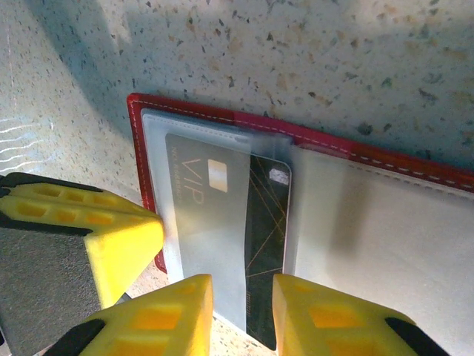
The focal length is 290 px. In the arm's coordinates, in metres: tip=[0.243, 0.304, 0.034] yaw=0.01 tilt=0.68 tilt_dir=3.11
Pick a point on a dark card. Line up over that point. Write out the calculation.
Dark card: pixel (268, 215)
Going straight down, the gripper lands at: (267, 265)
Offset right in the image ≈ 0.000 m
Offset up in the image ≈ 0.021 m
Image right, in the arm's axes = (cos(yaw), sin(yaw)) = (cos(0.01), sin(0.01)) = (1.000, 0.010)
Image up, in the arm's axes = (-sin(yaw), cos(yaw)) = (-0.010, 1.000)
Move = offset right × image right + offset up × image up = 0.000 × (1.000, 0.010) + 0.021 × (-0.010, 1.000) = (0.000, 0.021) m
Target = tip + move = (0.243, 0.304) + (0.000, 0.021) = (0.243, 0.325) m
Distance to move = √(0.000² + 0.021²) = 0.021 m
Lined up to begin with (within 0.02 m)? 0.021 ≥ 0.02, so no
